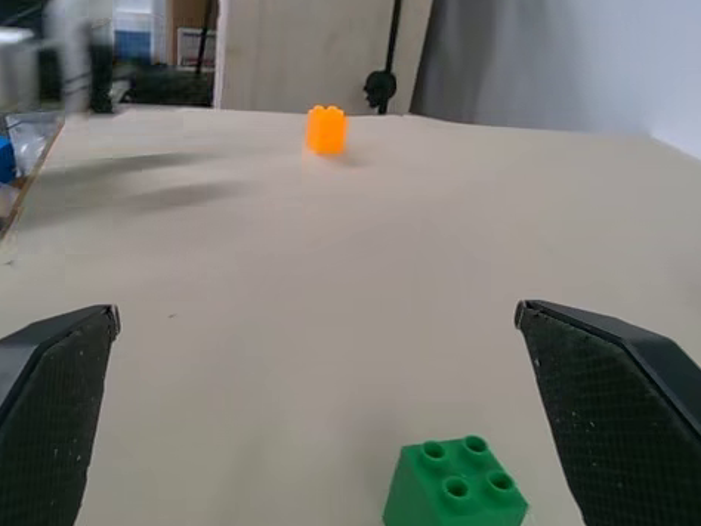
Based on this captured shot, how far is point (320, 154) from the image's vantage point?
1.912 feet

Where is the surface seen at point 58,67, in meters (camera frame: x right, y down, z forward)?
(-0.210, -0.142, 0.401)

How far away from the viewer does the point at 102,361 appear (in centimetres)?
9.2

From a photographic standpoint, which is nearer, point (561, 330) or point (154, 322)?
point (561, 330)

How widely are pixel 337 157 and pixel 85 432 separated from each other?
20.08 inches

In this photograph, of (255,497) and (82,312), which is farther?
(255,497)

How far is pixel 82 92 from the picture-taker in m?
0.415

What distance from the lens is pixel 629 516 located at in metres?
0.075

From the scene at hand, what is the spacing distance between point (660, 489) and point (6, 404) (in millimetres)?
76

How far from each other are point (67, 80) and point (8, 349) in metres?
0.399

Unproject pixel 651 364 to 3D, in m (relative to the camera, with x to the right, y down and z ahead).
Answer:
(0.037, 0.013, 0.076)

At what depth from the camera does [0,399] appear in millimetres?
62

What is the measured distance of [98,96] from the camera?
0.425m

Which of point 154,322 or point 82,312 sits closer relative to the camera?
point 82,312

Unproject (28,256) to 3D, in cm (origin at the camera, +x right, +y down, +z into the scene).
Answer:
(-19.0, -0.4, 32.7)

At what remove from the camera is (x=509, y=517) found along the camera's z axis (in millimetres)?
180

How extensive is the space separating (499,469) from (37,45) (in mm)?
401

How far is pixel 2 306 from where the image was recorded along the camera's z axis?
281 mm

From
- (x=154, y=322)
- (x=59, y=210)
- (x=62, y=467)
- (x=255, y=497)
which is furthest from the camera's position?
(x=59, y=210)

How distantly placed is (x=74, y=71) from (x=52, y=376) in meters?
0.403

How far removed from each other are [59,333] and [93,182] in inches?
15.52

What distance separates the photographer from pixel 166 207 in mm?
408

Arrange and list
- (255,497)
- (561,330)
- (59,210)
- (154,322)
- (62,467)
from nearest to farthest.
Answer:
(62,467), (561,330), (255,497), (154,322), (59,210)
